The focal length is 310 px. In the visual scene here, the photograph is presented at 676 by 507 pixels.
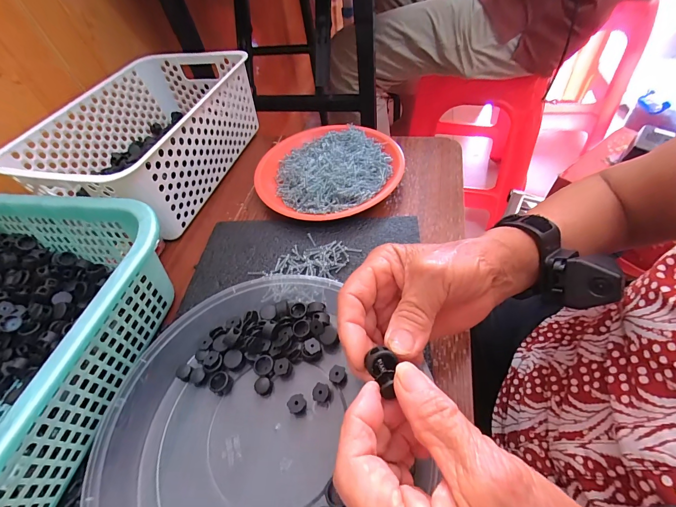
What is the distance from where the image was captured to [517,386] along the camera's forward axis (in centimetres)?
31.3

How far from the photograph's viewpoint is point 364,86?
0.742 meters

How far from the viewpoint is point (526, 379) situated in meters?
0.306

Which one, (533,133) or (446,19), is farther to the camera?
(533,133)

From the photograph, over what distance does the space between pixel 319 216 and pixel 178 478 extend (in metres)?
0.261

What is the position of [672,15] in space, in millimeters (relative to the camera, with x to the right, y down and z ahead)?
(1275, -906, 1197)

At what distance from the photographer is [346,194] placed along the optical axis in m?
0.373

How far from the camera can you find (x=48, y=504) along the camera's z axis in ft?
0.721

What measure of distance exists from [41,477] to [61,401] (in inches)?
1.97

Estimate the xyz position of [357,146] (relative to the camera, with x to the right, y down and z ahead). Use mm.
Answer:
(26, -144, 425)

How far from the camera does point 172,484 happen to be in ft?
0.726

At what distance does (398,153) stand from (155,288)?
0.321 meters

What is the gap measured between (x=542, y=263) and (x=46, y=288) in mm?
457

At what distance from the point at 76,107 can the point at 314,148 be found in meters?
0.323

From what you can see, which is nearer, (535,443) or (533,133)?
(535,443)

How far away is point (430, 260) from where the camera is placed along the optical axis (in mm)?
195

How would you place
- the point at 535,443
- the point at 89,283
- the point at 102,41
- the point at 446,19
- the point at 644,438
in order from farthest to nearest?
the point at 446,19, the point at 102,41, the point at 89,283, the point at 535,443, the point at 644,438

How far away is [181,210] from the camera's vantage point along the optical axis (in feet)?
1.262

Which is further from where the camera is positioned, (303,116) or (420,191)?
(303,116)

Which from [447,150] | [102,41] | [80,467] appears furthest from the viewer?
[102,41]

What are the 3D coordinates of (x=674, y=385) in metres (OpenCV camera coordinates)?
(0.203, 0.080, 0.189)

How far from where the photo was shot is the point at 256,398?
26.0cm

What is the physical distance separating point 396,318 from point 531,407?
0.195m
